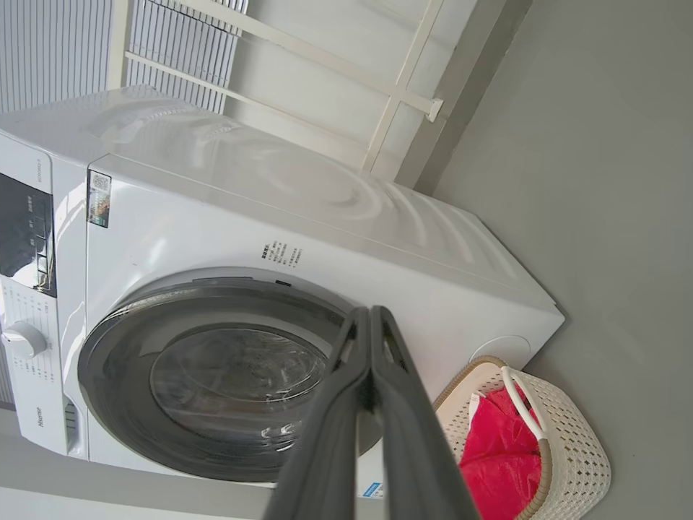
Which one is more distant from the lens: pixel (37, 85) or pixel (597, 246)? pixel (37, 85)
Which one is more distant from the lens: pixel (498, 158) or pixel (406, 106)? pixel (406, 106)
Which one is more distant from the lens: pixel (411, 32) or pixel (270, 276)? pixel (411, 32)
